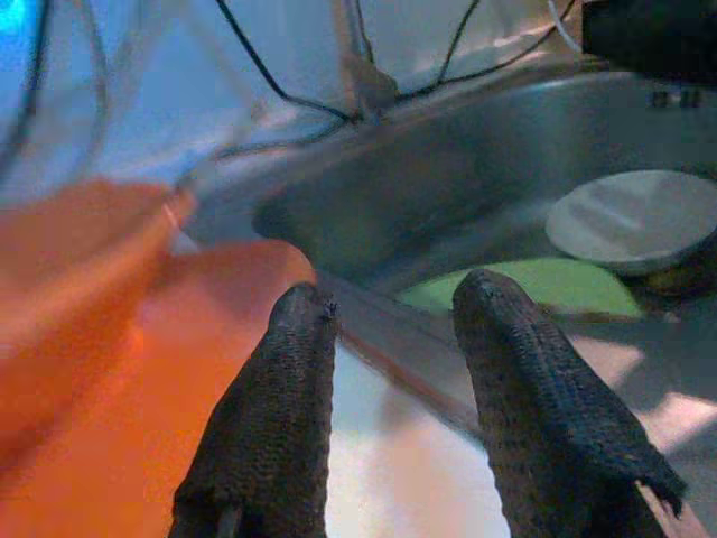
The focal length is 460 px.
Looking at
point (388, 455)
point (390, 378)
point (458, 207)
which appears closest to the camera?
point (388, 455)

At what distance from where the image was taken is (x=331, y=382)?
8.3cm

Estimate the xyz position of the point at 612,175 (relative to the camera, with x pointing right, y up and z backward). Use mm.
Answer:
(305, 122, -545)

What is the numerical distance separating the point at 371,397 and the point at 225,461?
0.104 m

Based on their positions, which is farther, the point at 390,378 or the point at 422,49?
the point at 422,49

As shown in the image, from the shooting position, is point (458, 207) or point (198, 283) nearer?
point (198, 283)

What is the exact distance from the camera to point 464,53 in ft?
2.111

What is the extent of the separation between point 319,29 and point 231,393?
0.526 meters

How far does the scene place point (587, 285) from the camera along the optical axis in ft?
1.458

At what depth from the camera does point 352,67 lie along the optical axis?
0.454 metres

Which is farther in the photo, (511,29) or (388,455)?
(511,29)

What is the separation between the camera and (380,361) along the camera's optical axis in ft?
0.546

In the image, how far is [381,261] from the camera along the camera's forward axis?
513mm

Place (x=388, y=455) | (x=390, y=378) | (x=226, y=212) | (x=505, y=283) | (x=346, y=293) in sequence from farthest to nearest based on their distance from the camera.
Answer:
(x=226, y=212)
(x=346, y=293)
(x=390, y=378)
(x=388, y=455)
(x=505, y=283)

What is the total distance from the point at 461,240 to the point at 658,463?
53.0 centimetres

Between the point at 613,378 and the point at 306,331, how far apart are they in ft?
0.346

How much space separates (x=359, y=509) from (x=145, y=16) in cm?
44.8

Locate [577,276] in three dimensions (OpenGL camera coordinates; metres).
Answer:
(0.220, -0.001, -0.459)

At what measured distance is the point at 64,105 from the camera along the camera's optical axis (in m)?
0.380

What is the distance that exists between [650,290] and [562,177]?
0.648 ft

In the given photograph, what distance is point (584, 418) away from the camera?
2.31 inches

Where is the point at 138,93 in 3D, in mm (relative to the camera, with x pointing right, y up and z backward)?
(-209, 170, -414)

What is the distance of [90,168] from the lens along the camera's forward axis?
40.9 centimetres
